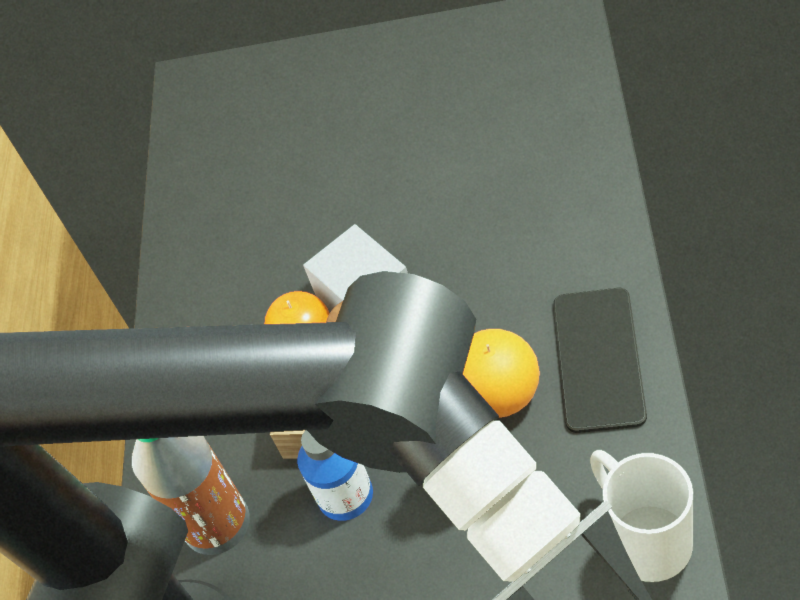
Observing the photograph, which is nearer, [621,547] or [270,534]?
[621,547]

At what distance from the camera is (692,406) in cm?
210.4

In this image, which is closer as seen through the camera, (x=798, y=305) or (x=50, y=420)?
(x=50, y=420)

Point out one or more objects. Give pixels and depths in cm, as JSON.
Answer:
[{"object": "phone", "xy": [599, 361], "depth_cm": 124.7}]

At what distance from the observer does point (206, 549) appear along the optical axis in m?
1.205

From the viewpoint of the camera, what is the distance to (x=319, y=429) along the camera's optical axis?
866mm

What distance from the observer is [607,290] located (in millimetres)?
1292

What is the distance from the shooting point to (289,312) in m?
1.281

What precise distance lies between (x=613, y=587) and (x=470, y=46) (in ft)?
2.264

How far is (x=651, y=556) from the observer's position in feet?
3.540

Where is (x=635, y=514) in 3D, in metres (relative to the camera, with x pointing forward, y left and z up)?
(1.156, -0.209, -0.190)

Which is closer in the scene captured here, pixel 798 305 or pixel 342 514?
pixel 342 514

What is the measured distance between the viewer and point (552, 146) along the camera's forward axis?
1.423 m

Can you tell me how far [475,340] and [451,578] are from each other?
0.713 ft

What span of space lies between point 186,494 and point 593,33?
29.07 inches

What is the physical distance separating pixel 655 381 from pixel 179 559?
478mm

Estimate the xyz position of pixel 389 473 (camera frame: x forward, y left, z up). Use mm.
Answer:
(1229, 10, -164)

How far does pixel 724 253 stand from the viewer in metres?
2.261
